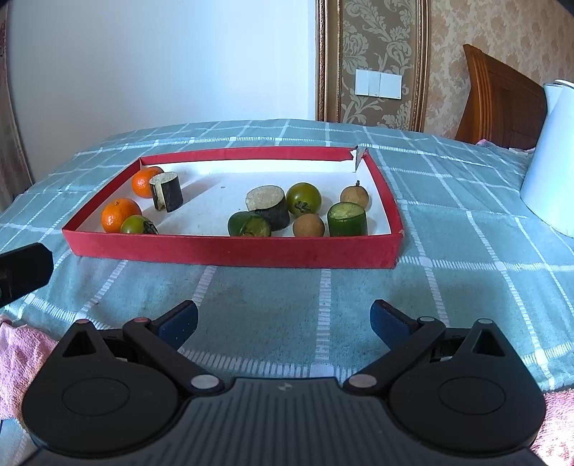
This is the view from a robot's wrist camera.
Query: depth of pixel <143, 36>
Answer in millimeters. A rough figure will do. Tell me briefly.
Result: Roughly 602 mm.
Query: how far apart pixel <164, 51> and pixel <341, 295>
Answer in millimeters. A rough figure will do. Tell me briefly.
Result: 911 mm
Query: How far away does pixel <104, 263> sit from the point where this was shot (millimeters)? A rough figure will do. Tell me briefly.
Result: About 211 mm from the camera.
